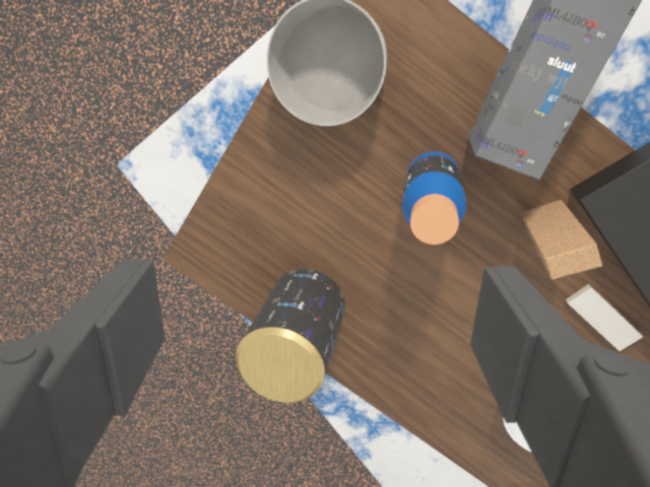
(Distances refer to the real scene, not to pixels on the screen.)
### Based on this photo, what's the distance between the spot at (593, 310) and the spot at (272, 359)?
approx. 28.0 centimetres

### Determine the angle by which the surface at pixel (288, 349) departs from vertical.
approx. 90 deg

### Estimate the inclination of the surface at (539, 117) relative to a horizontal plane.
approx. 0 deg

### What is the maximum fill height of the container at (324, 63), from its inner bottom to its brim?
approx. 4.2 centimetres

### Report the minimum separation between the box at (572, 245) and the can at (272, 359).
approx. 17.4 centimetres

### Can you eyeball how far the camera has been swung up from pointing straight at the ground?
approx. 27 deg

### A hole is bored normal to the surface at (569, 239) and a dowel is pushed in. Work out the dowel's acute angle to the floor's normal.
approx. 90 deg

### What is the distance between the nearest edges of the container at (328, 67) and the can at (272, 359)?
approx. 14.5 centimetres

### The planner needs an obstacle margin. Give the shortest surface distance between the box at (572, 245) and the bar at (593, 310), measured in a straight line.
approx. 6.7 centimetres

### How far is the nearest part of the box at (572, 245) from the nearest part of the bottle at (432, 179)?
approx. 5.7 centimetres

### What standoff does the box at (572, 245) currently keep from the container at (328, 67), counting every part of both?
approx. 15.4 centimetres

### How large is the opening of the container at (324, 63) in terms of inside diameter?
approx. 8.4 centimetres

